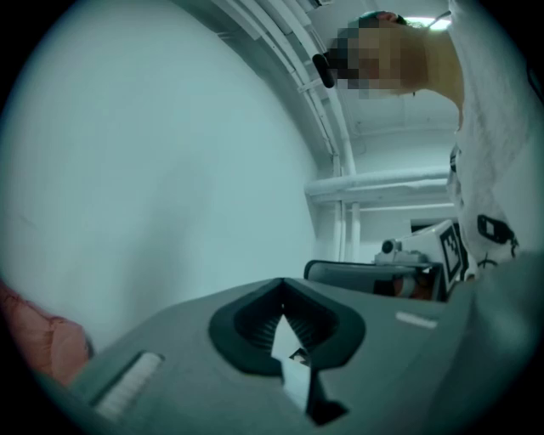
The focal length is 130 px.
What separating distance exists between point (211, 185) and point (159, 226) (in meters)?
0.292

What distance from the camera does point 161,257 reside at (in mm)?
382

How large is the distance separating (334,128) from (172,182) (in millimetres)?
1983

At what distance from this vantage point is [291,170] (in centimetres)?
123.1

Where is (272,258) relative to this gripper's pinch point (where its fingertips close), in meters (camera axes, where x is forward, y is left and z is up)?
(0.807, 0.032, -0.259)

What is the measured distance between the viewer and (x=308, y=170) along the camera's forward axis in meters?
1.595

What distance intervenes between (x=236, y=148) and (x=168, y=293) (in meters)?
0.807

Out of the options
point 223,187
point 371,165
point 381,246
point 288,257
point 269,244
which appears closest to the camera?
point 223,187

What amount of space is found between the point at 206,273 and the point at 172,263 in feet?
0.535

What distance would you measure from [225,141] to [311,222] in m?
1.281

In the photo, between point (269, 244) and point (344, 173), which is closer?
point (269, 244)

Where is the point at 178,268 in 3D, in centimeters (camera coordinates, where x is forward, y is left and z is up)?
(42.6, 39.3, -21.3)

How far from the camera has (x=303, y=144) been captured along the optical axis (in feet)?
4.996

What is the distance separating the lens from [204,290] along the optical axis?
504 millimetres

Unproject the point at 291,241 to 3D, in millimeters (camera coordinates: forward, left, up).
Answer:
(1162, -150, -234)

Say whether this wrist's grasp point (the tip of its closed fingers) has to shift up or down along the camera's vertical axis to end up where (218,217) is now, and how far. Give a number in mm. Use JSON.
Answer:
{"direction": "up", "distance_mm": 50}

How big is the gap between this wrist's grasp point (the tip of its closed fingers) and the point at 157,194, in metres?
0.545

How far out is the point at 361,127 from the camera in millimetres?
1652

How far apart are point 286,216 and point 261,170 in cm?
44.8

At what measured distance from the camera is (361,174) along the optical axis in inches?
43.09

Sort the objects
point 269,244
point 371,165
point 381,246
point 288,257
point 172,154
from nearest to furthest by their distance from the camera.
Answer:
point 172,154, point 269,244, point 288,257, point 381,246, point 371,165

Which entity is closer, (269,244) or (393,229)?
(269,244)

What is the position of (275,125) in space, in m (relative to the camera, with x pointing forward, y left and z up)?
(1.050, -0.001, 0.846)

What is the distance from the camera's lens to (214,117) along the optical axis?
0.570 metres

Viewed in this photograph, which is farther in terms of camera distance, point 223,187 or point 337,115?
point 337,115

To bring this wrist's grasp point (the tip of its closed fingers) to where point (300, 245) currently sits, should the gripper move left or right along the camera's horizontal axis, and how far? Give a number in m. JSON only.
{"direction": "right", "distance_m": 0.248}

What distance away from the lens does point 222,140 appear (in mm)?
617
